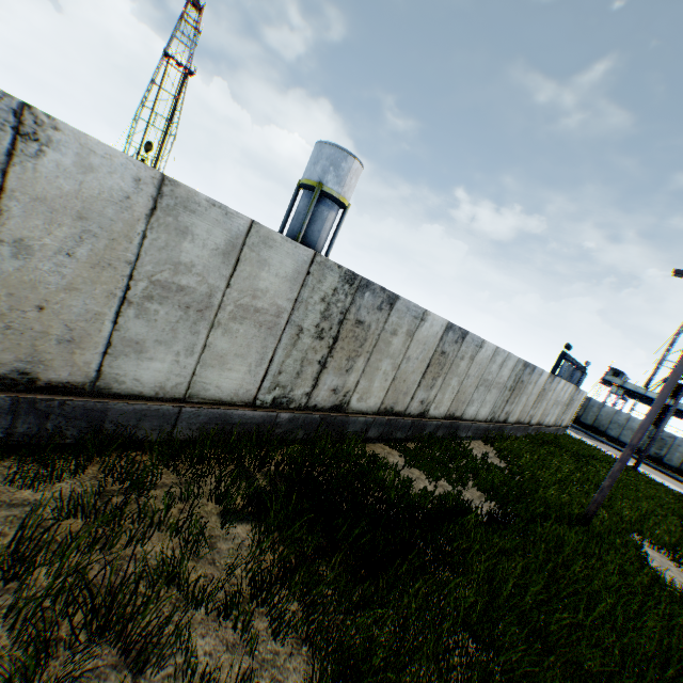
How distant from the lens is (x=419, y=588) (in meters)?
4.32

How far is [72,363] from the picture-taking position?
4.16m

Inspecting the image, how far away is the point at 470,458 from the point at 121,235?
401 inches

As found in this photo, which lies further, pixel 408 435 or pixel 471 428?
pixel 471 428

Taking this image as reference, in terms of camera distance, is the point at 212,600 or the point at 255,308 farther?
the point at 255,308

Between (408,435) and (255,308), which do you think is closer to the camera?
(255,308)

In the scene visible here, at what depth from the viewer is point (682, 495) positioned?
840 inches

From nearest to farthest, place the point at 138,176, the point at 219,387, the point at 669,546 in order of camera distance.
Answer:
the point at 138,176
the point at 219,387
the point at 669,546

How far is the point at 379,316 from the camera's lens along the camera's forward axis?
7.35 metres

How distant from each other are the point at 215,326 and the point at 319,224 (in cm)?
2294

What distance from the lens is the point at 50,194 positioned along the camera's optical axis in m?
3.47

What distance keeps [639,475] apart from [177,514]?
27.6m

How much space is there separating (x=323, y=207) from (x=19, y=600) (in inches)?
1040

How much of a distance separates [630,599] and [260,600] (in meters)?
6.47

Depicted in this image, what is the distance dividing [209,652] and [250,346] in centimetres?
375

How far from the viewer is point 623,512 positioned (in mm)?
11547

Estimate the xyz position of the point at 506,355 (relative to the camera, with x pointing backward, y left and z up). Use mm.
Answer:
(-12625, -6096, -533)

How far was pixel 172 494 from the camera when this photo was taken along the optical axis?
4227 millimetres

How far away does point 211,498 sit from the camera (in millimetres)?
4738

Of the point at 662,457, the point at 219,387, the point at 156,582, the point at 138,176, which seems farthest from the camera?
the point at 662,457

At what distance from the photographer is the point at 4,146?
316cm

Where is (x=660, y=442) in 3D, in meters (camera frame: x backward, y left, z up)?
(-33.47, -31.22, -9.88)

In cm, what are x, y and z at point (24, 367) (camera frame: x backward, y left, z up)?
(-388, 361, -30)
